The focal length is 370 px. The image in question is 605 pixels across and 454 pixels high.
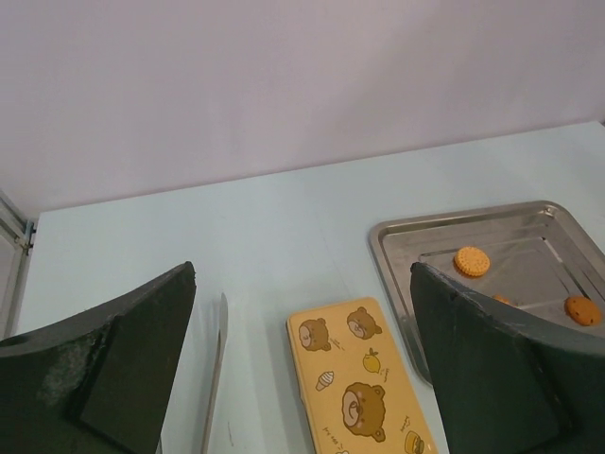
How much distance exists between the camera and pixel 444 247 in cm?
57.0

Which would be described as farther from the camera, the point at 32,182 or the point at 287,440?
the point at 32,182

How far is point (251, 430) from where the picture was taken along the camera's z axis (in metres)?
0.407

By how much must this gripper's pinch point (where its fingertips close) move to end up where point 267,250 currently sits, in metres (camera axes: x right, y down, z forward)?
(-0.056, 0.013, 0.405)

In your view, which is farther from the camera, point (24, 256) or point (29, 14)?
point (24, 256)

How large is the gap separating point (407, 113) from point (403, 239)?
22.3 centimetres

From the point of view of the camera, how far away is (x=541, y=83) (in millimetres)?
662

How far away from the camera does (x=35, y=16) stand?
14.88 inches

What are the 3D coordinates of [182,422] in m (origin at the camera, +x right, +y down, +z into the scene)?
(-0.137, 0.215, 0.410)

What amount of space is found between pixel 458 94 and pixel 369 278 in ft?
1.179

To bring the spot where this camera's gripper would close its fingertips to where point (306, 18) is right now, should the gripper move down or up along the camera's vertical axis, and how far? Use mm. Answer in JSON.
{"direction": "up", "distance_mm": 280}

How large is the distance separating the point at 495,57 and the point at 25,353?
69.8cm

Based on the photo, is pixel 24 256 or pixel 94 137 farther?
pixel 24 256

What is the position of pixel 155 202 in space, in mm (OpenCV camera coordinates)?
(-246, -44, 603)

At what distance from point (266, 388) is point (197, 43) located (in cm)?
42.2

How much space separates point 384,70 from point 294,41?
15.2cm

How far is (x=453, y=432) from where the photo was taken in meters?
0.108

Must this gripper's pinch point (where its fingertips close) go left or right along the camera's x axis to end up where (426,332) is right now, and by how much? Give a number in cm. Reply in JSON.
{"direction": "right", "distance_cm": 4.5}

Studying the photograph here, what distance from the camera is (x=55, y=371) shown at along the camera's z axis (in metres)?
0.068

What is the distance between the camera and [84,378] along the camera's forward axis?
0.251 ft

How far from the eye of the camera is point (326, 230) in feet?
1.909

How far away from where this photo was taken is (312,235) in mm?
574

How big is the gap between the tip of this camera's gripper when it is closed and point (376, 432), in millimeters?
291

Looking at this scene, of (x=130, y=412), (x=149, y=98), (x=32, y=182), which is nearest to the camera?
(x=130, y=412)

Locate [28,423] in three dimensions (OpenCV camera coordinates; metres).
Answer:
(-0.048, 0.033, 0.064)

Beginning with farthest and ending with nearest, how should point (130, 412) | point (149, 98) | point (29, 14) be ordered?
point (149, 98), point (29, 14), point (130, 412)

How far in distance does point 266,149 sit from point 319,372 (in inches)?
14.37
